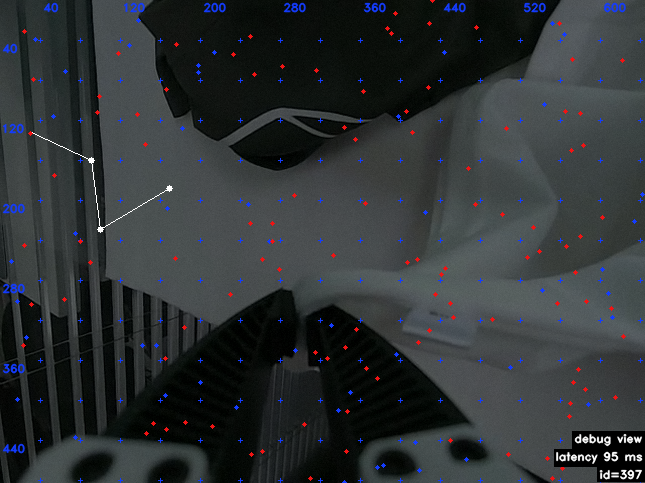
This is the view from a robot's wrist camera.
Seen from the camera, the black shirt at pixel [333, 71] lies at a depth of 7.9 inches.
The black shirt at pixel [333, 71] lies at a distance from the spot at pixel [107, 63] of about 9.2 inches.
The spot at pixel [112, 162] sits 14.5 inches from the camera.
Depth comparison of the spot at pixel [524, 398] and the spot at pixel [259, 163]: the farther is the spot at pixel [259, 163].
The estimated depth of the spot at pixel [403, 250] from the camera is 9.4 inches.
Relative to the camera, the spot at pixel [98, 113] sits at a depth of 15.0 inches.
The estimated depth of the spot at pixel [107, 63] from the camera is 13.8 inches.
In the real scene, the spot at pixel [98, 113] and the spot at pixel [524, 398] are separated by 14.8 inches, point to point.
